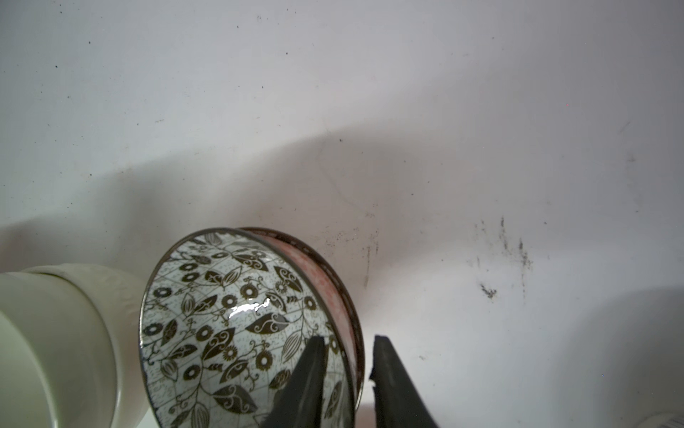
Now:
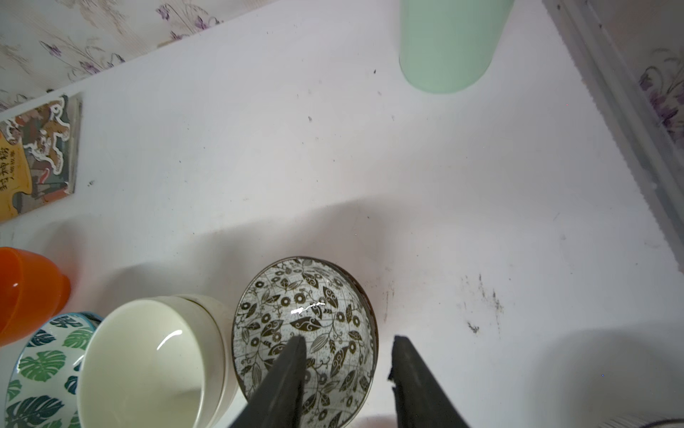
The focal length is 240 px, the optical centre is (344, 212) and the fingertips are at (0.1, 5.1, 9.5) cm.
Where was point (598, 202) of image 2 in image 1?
out of view
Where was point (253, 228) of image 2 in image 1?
[175, 163]
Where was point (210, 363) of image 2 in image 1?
[74, 395]
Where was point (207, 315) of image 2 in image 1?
[86, 301]
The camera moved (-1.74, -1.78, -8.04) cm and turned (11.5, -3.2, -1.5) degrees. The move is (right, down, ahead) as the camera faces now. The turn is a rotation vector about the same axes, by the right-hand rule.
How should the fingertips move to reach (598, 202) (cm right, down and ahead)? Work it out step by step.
Match in image 1: out of view, so can't triangulate
Depth ≈ 22.0 cm
Right of the camera = (x - centre x) × depth / focal length = (598 - 344) × 22.0 / 240 = 23.3 cm
Down from the camera = (y - centre y) × depth / focal length = (202 - 212) × 22.0 / 240 = -0.9 cm
Offset = (right, down, depth) - fingertips = (23.3, -0.9, 22.0) - (0.1, 5.1, 9.5) = (23.2, -6.0, 12.5) cm
If I closed now, would that point be between the fingertips? no
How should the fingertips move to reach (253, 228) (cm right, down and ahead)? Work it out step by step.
Match in image 1: (175, 163)
Lens distortion: small
Corrected for the turn = (175, 163) rotated by (-11.5, 3.2, 1.5) degrees = (198, 209)
Parallax in x = 198 - 253 = -55 px
Pixels from centre = 198 - 344 = -146 px
Depth = (focal length × move right - pixels from centre × move ahead) / parallax = (240 × (-1.74) - (-146) × (-8.04)) / (-55) = (-417.6 - 1173.84) / (-55) = -1591.44 / (-55) = 28.9 cm
Right of the camera = (x - centre x) × depth / focal length = (253 - 344) × 28.9 / 240 = -11.0 cm
Down from the camera = (y - centre y) × depth / focal length = (228 - 212) × 28.9 / 240 = 1.9 cm
Offset = (right, down, depth) - fingertips = (-11.0, 1.9, 28.9) - (0.1, 5.1, 9.5) = (-11.1, -3.2, 19.4) cm
If I closed now, would that point be between the fingertips? no
